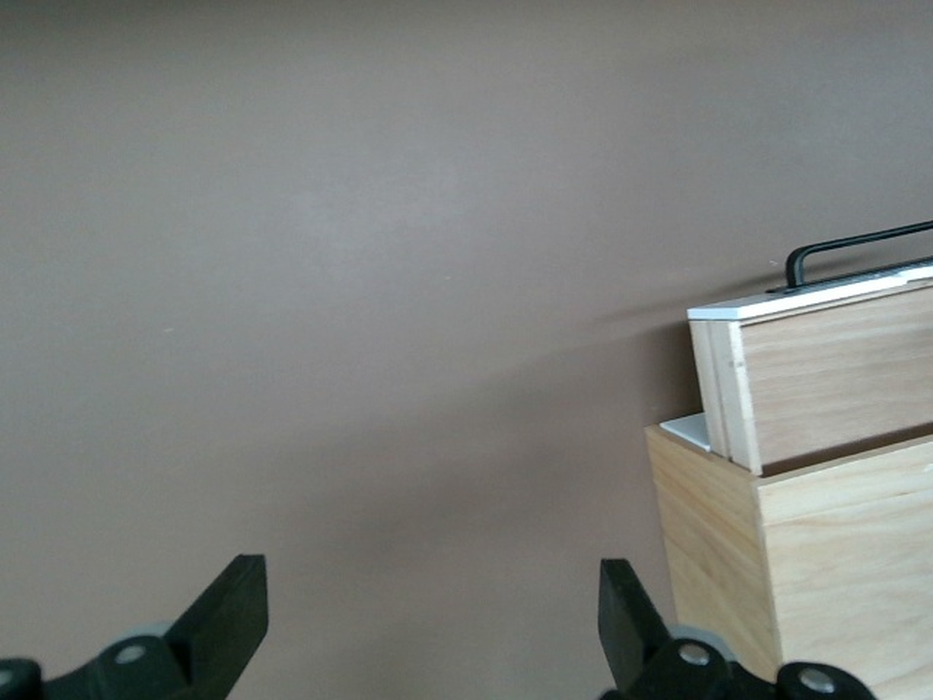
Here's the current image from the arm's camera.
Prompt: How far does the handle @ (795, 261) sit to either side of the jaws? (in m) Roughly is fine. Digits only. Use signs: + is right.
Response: 0.28

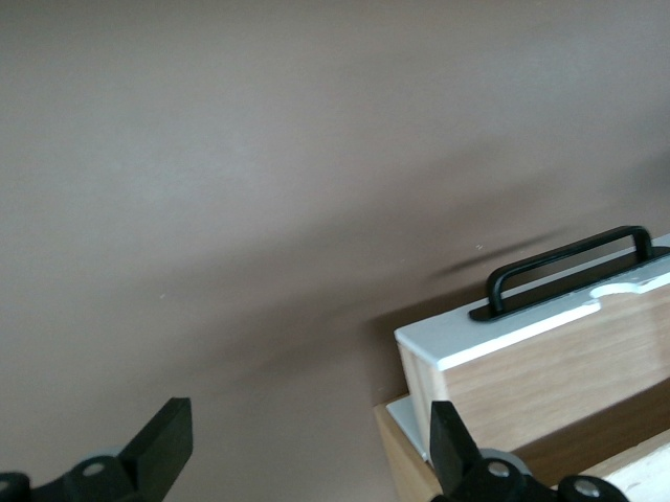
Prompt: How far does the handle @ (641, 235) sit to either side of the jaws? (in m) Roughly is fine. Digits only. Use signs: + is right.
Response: 0.28

